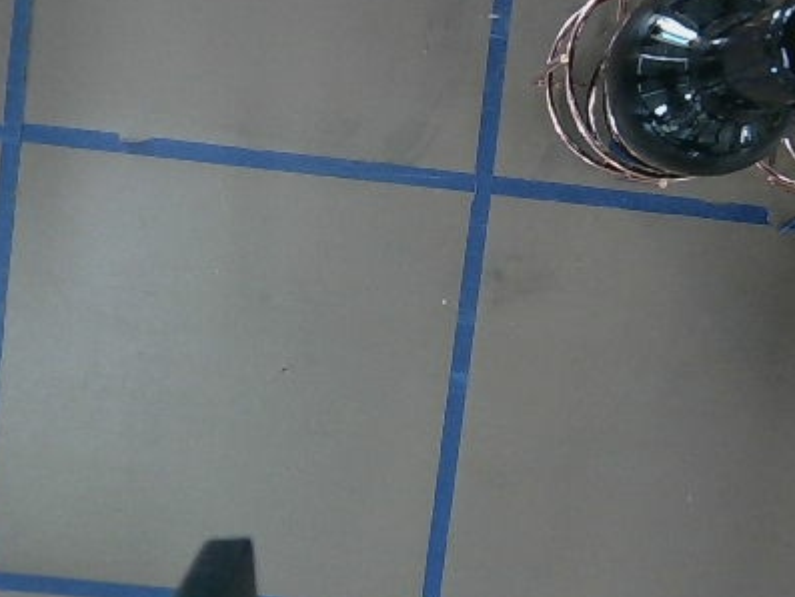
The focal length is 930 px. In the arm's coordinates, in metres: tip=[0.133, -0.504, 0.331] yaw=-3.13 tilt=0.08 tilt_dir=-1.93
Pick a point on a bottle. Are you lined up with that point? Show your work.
Bottle: at (713, 69)
Where the gripper would land: (471, 305)
Gap right in the image: about 0.070 m
Gap up in the image: about 0.099 m
Image right, in the arm's axes = (cos(yaw), sin(yaw)) = (cos(-3.13), sin(-3.13)) = (-1.000, -0.012)
Image up, in the arm's axes = (-sin(yaw), cos(yaw)) = (0.012, -1.000)
Move = gap right * image right + gap up * image up = 0.070 * (-1.000, -0.012) + 0.099 * (0.012, -1.000) = (-0.069, -0.100) m
Goal = tip + move = (0.133, -0.504) + (-0.069, -0.100) = (0.064, -0.604) m
Distance to move = sqrt((-0.069)^2 + (-0.100)^2) = 0.121 m
Lined up (within 0.02 m)? 0.121 >= 0.02, so no
